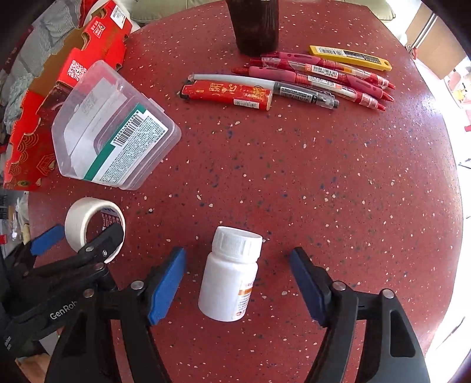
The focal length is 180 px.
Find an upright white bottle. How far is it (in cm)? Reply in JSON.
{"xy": [230, 274], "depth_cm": 10.2}
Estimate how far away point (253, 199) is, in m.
0.14
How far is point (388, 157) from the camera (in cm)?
12.1
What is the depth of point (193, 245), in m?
0.14
